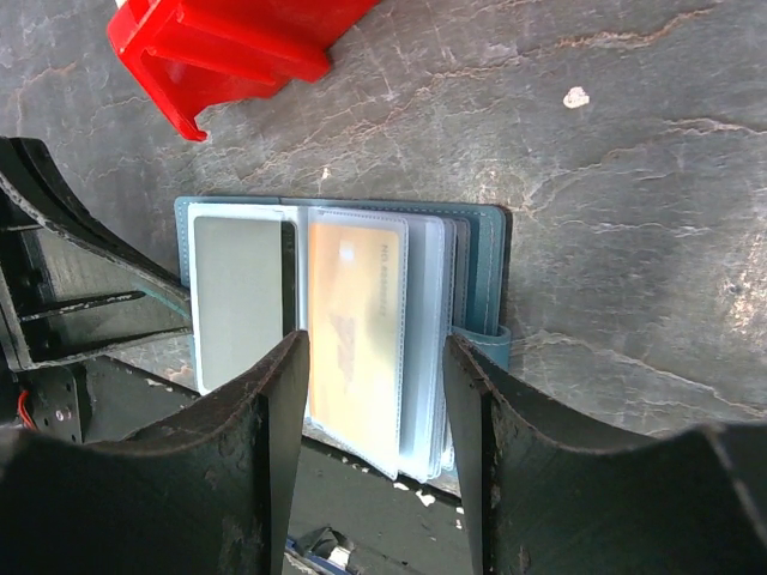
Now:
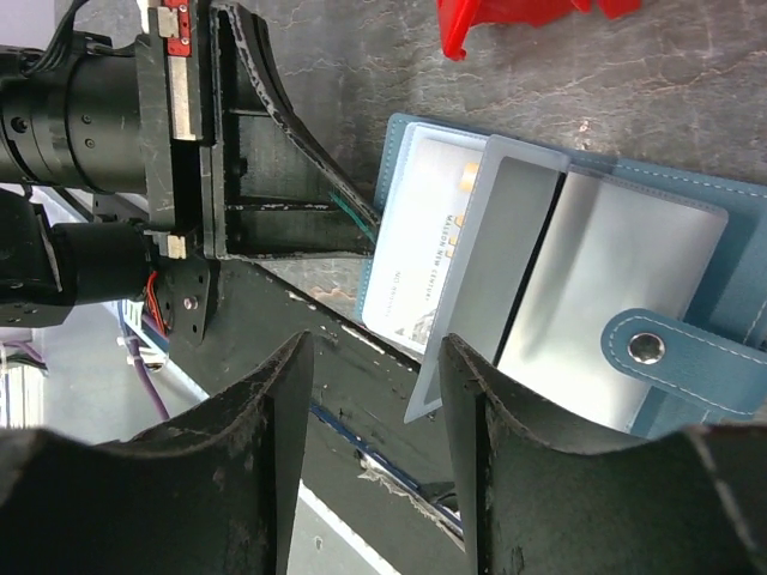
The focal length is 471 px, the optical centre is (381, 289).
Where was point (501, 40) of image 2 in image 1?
[248, 113]
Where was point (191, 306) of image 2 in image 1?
[63, 417]
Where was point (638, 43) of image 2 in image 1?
[342, 97]
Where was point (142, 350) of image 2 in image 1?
hidden
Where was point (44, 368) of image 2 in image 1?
out of view
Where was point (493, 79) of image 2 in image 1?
[251, 148]
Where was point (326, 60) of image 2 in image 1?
[126, 158]
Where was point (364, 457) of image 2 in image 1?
hidden
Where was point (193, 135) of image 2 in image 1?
out of view
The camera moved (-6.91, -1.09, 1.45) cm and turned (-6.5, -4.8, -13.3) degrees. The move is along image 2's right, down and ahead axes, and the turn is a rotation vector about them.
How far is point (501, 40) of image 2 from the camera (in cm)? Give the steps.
In image 1: (248, 113)
Lens distortion: small
Without the rotation = (248, 113) rotated by (6.5, 4.8, 13.3) degrees = (335, 30)
Parallax in x = 335 - 501 = -166 px
Pixels from centre = 335 - 381 = -46 px
Depth = (focal length · move right - pixels from centre · move ahead) / parallax = (471 · (-6.91) - (-46) · 1.45) / (-166) = (-3254.61 - (-66.7)) / (-166) = -3187.91 / (-166) = 19.2 cm
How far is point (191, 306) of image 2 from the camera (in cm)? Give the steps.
In image 1: (63, 417)
Lens distortion: small
Without the rotation = (63, 417) rotated by (6.5, 4.8, 13.3) degrees = (108, 290)
Parallax in x = 108 - 191 = -83 px
Pixels from centre = 108 - 381 = -273 px
Depth = (focal length · move right - pixels from centre · move ahead) / parallax = (471 · (-6.91) - (-273) · 1.45) / (-83) = (-3254.61 - (-395.85)) / (-83) = -2858.76 / (-83) = 34.4 cm
